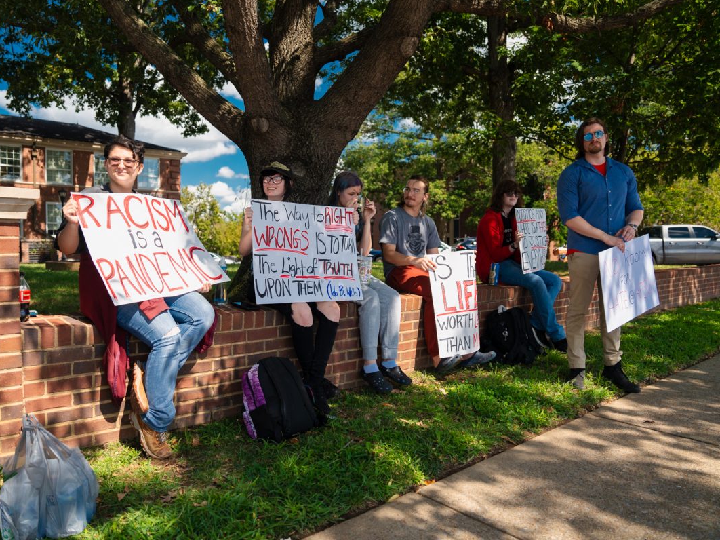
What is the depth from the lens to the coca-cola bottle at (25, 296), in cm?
329.1
